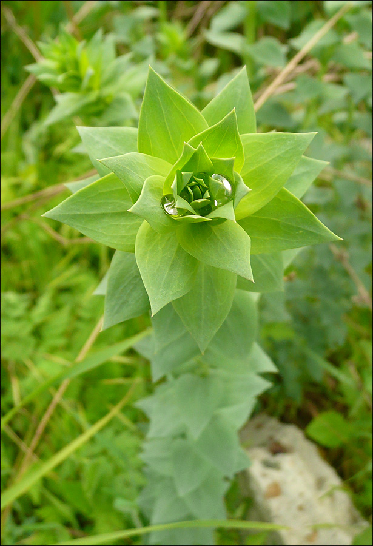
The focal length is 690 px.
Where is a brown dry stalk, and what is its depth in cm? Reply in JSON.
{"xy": [56, 401], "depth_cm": 32.4}
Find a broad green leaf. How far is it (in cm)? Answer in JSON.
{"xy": [285, 225], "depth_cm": 19.8}
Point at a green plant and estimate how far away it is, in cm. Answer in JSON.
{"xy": [89, 79], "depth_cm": 30.1}
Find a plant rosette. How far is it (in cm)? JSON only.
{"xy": [193, 205], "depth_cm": 19.0}
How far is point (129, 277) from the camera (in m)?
0.208
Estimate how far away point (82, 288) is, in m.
0.402
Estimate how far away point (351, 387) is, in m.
0.339
